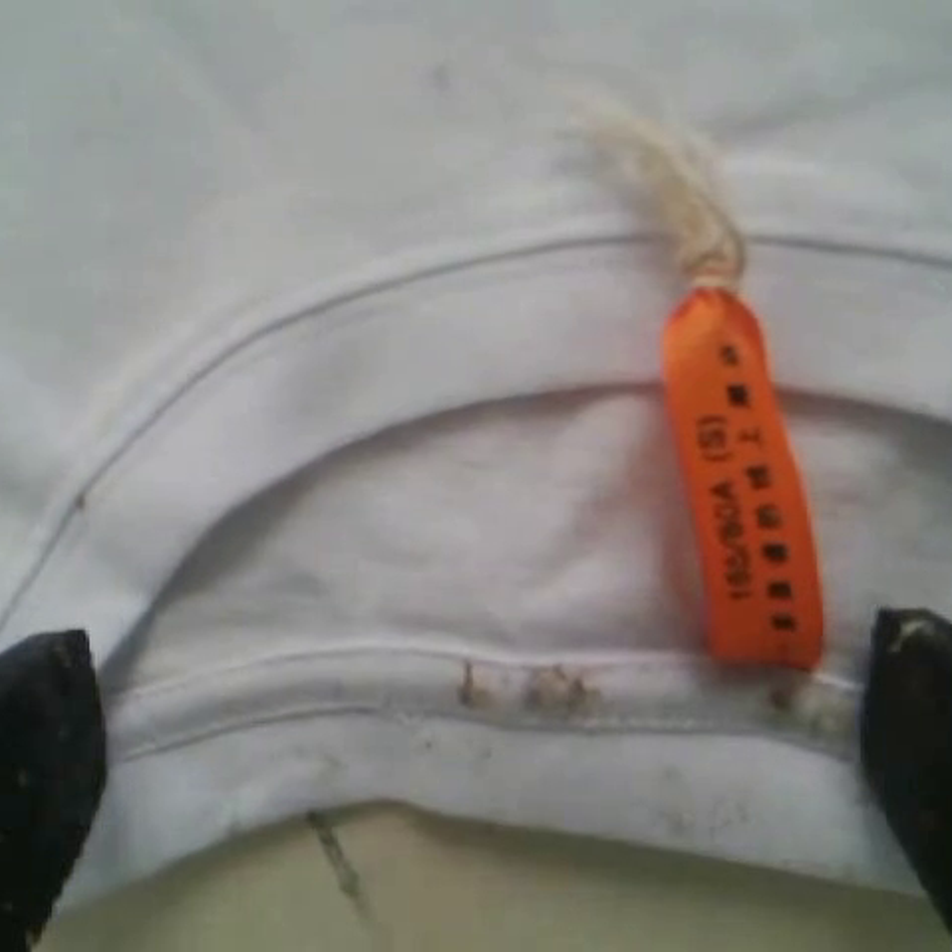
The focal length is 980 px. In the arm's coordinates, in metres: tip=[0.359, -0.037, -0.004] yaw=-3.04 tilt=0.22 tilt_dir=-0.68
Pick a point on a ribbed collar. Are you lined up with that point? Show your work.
Ribbed collar: pixel (434, 696)
Going straight down, the gripper lands at: (496, 650)
Gap right in the image: about -0.009 m
Gap up in the image: about -0.007 m
Image right, in the arm's axes = (cos(yaw), sin(yaw)) = (cos(-3.04), sin(-3.04)) = (-0.995, -0.101)
Image up, in the arm's axes = (-sin(yaw), cos(yaw)) = (0.101, -0.995)
Move = gap right * image right + gap up * image up = -0.009 * (-0.995, -0.101) + (-0.007) * (0.101, -0.995) = (0.008, 0.008) m
New position = tip + move = (0.359, -0.037) + (0.008, 0.008) = (0.367, -0.029) m
Length of the move = sqrt(0.008^2 + 0.008^2) = 0.011 m
Lined up (within 0.02 m)? 0.011 < 0.02, so yes
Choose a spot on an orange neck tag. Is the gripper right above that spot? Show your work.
Orange neck tag: pixel (742, 477)
Going straight down, the gripper lands at: (496, 650)
Gap right in the image: about 0.029 m
Gap up in the image: about 0.028 m
Image right, in the arm's axes = (cos(yaw), sin(yaw)) = (cos(-3.04), sin(-3.04)) = (-0.995, -0.101)
Image up, in the arm's axes = (-sin(yaw), cos(yaw)) = (0.101, -0.995)
Move = gap right * image right + gap up * image up = 0.029 * (-0.995, -0.101) + 0.028 * (0.101, -0.995) = (-0.026, -0.031) m
New position = tip + move = (0.359, -0.037) + (-0.026, -0.031) = (0.333, -0.068) m
Length of the move = sqrt((-0.026)^2 + (-0.031)^2) = 0.040 m
Lined up (within 0.02 m)? 0.040 >= 0.02, so no
